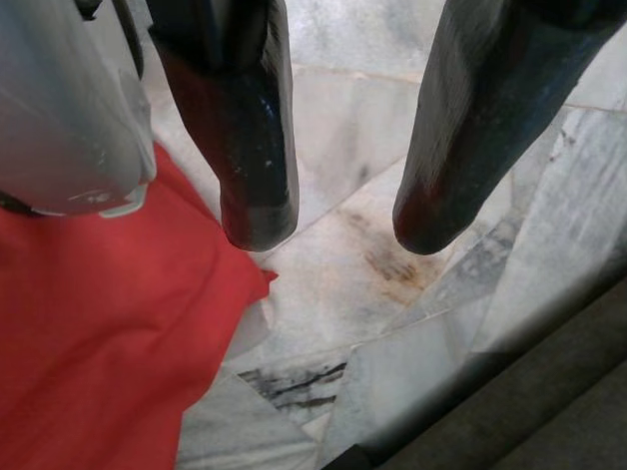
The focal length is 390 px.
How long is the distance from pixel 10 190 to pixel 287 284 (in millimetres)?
500

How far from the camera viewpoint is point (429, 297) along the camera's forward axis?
75.7 centimetres

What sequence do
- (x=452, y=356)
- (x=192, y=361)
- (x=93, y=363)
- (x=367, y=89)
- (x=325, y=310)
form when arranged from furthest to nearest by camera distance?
(x=452, y=356) > (x=325, y=310) > (x=367, y=89) > (x=192, y=361) > (x=93, y=363)

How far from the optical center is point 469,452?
28.25 inches

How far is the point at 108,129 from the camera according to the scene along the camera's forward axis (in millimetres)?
173

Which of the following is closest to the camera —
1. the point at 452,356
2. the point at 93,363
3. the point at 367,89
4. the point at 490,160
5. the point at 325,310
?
the point at 490,160

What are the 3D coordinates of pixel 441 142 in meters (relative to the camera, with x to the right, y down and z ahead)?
(0.022, -0.016, 0.068)

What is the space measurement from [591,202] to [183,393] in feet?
2.796

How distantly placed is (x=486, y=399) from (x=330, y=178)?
537mm

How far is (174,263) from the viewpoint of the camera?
16.93 inches

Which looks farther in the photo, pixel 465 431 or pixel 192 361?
pixel 465 431

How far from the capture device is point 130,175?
21.0 centimetres

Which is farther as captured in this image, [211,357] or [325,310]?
[325,310]

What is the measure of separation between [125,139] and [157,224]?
257 millimetres

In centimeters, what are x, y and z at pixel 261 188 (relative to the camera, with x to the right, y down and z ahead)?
(-0.9, -0.8, 6.8)

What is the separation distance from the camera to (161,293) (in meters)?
0.399

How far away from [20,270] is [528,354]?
0.841 m

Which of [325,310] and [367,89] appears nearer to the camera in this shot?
[367,89]

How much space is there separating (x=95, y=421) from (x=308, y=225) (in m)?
0.403

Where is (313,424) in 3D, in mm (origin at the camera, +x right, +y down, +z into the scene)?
(-1, 384, 785)

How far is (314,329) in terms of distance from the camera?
2.298ft

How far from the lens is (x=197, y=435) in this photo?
27.86 inches

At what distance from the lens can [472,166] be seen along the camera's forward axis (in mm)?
63
